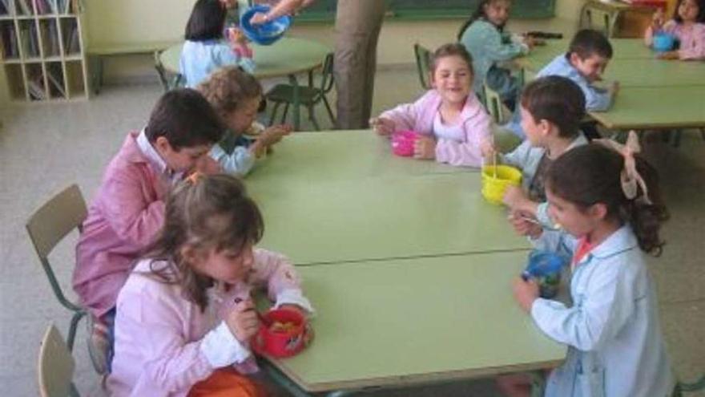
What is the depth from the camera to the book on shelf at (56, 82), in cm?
559.4
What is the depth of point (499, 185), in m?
2.23
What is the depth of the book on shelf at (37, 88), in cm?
552.0
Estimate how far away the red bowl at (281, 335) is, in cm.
148.1
